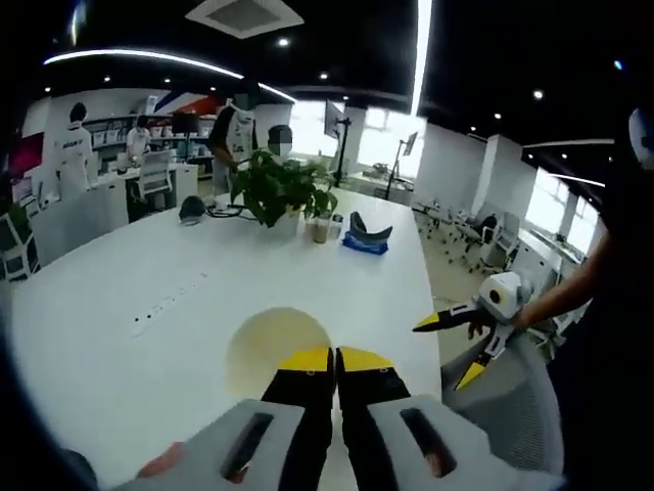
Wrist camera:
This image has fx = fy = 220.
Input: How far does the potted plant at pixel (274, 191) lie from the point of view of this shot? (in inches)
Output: 25.7 in.
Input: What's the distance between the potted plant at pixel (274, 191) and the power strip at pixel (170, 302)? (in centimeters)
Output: 44.6 cm.
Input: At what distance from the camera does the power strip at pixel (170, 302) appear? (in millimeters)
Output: 378 mm.
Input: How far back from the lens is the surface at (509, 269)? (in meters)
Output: 2.250 m.
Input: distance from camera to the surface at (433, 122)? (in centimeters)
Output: 435.2 cm.
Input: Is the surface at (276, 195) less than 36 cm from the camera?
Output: No.
